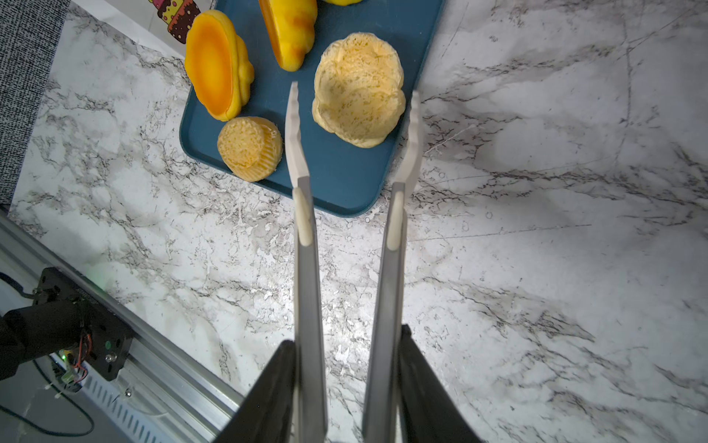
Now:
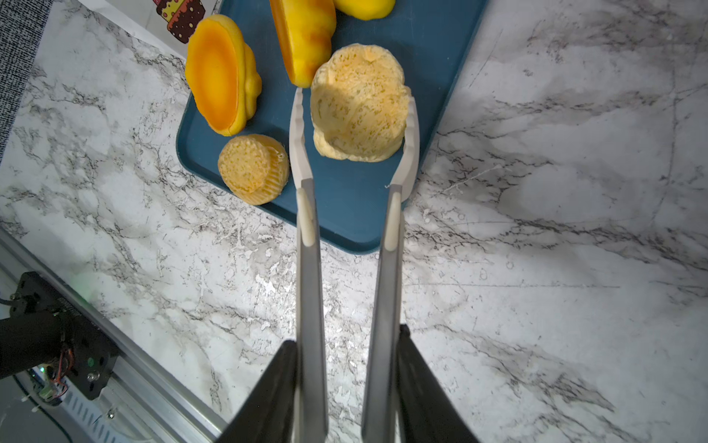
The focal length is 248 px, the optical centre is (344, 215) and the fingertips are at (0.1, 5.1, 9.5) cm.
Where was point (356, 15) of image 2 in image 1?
[335, 2]
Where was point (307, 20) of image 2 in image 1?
[290, 6]
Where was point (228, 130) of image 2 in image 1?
[225, 115]
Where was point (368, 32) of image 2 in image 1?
[348, 17]
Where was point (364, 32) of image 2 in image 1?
[344, 17]
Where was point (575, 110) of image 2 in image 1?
[538, 67]
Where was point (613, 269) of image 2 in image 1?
[583, 209]
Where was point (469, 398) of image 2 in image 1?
[460, 343]
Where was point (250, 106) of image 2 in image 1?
[244, 91]
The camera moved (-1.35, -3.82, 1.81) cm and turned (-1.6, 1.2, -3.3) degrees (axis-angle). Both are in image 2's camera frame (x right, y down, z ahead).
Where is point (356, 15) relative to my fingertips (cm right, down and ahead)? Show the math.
Same point in image 1: (335, 2)
Lens distortion: small, but non-square pixels can throw off triangulation
Depth ≈ 22.8 cm
Right of the camera ≈ 1.1 cm
Down from the camera ≈ -17.1 cm
From the fingertips = (right, down, depth) − fingertips = (1.1, -17.1, 22.8) − (0.1, 5.1, 9.5) = (1.0, -22.2, 13.3) cm
Is that point where the fingertips would close? no
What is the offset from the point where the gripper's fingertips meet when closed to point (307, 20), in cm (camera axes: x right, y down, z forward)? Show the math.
Same point in image 1: (290, 6)
Lens distortion: small, but non-square pixels can throw off triangulation
Depth ≈ 19.9 cm
Right of the camera ≈ -3.0 cm
Down from the camera ≈ -14.6 cm
From the fingertips = (right, down, depth) − fingertips = (-3.0, -14.6, 19.9) − (0.1, 5.1, 9.5) = (-3.1, -19.7, 10.4) cm
Is that point where the fingertips would close? no
